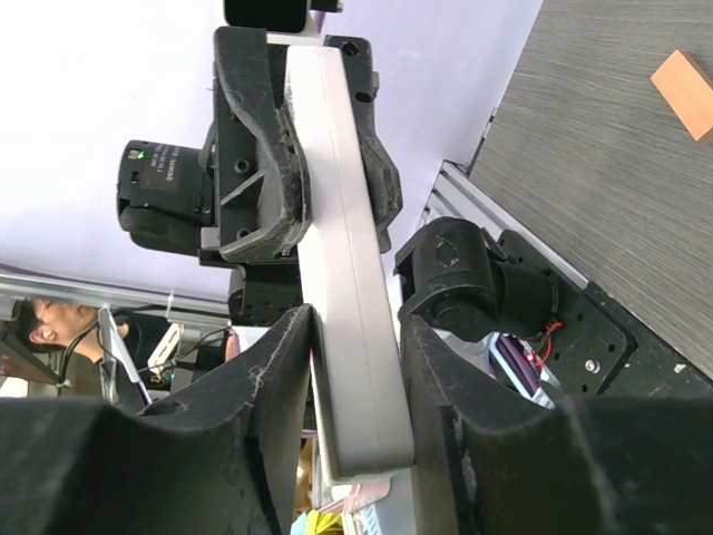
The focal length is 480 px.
Where along the depth axis is the block near (707,114), counting from the camera (meters)? Just the number. 0.316
Sideways adjustment for the block near (707,114) (meters)? Just the number. Positive means right. +0.230
